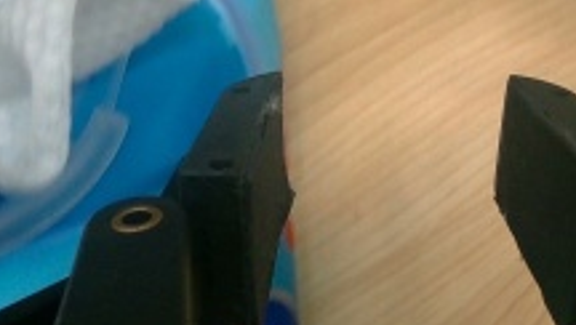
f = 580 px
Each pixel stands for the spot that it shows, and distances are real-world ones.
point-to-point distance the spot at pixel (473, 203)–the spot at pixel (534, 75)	6 cm
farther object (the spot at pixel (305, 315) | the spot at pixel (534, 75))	The spot at pixel (534, 75)
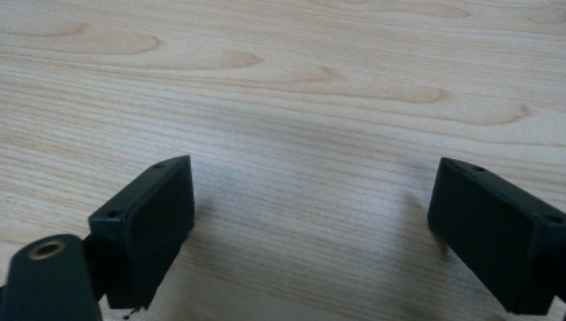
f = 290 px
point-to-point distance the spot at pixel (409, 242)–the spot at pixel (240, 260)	6 cm
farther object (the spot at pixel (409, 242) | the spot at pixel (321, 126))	The spot at pixel (321, 126)
